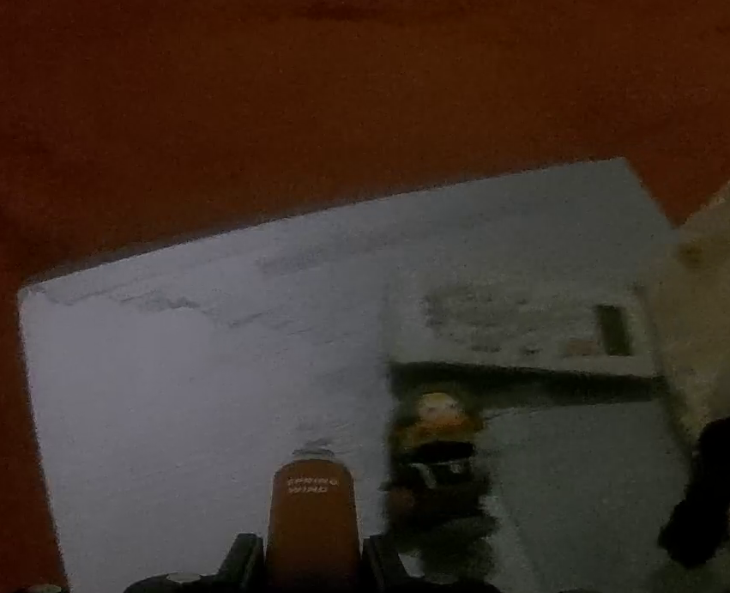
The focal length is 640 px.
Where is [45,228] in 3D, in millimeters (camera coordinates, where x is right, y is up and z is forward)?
(-177, 44, 330)

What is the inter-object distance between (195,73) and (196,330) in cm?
22.3

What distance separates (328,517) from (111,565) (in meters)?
0.136

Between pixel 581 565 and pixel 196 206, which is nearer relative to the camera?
pixel 581 565

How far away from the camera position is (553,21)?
0.509m

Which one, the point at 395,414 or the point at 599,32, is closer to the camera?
the point at 395,414

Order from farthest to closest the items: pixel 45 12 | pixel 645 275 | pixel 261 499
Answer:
pixel 45 12
pixel 645 275
pixel 261 499

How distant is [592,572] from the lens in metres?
0.238

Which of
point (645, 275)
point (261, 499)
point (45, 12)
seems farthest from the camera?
point (45, 12)

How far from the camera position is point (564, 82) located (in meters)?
0.463

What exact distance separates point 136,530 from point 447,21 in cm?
43.5

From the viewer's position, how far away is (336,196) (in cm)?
36.8

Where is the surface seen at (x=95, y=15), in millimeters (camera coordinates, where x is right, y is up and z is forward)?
(-201, 227, 437)

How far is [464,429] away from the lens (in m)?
0.230

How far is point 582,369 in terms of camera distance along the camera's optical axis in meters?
0.269

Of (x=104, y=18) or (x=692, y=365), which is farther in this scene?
(x=104, y=18)

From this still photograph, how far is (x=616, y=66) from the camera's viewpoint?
0.489 meters

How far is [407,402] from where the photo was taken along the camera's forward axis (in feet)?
0.877

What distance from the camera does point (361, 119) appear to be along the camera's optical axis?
40.6cm

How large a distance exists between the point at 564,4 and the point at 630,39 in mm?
66

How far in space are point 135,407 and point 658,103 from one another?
1.480 feet

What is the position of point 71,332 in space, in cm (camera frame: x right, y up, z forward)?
(-12.9, -1.3, 26.3)

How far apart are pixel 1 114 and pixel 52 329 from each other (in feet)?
0.683
